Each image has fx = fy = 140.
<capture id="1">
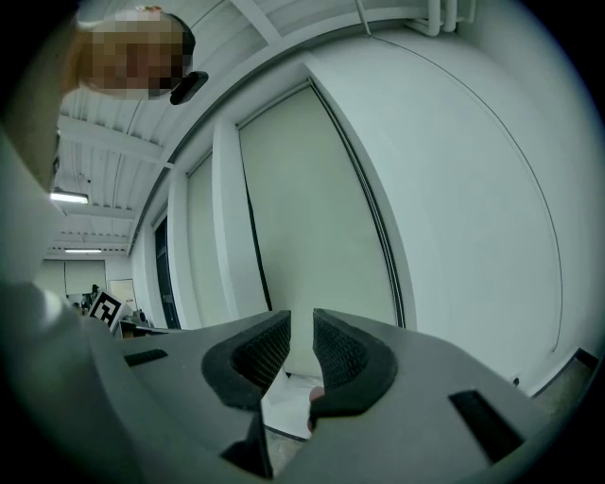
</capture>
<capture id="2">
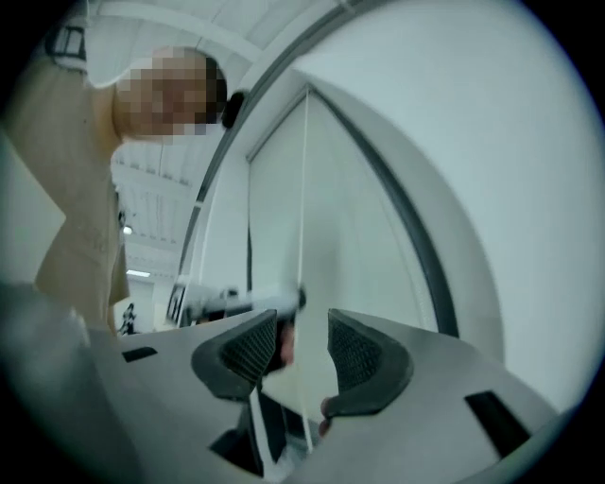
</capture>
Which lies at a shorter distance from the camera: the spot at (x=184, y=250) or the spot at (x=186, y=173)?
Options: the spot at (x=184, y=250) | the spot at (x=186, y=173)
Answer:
the spot at (x=186, y=173)
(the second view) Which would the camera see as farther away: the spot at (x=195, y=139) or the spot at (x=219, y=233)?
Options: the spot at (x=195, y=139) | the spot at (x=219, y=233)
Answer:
the spot at (x=195, y=139)
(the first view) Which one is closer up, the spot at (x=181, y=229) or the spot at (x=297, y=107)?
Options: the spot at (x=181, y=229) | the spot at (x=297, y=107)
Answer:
the spot at (x=297, y=107)
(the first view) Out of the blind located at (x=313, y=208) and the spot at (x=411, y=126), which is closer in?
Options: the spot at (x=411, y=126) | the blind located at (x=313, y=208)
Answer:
the spot at (x=411, y=126)
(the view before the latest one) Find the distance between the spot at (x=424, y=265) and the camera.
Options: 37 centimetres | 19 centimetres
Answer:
37 centimetres
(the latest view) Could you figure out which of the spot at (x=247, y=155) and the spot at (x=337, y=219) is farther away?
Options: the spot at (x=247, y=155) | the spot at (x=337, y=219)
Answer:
the spot at (x=247, y=155)
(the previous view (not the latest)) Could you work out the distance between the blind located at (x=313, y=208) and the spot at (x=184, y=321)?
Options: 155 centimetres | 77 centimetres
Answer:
155 centimetres
